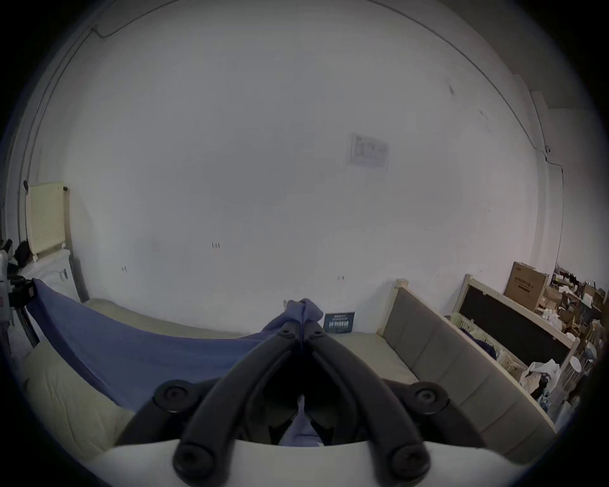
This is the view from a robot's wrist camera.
Operator: For this image, determine the depth of the spot at (314, 256). Use cm. A rough figure will do. Write numbers in words.
Robot: eighty-two centimetres
Operator: Quick one: depth of the spot at (249, 251) in cm? A rough figure will do. Write numbers in words.
Robot: seventy-seven centimetres
Operator: Depth check: which is nearer the camera, the spot at (344, 297) or the spot at (212, 283)?
Robot: the spot at (212, 283)
Operator: how far away is the spot at (183, 285) from the spot at (249, 251)
Use cm. A rough figure will do. Write numbers in words.
Robot: forty centimetres
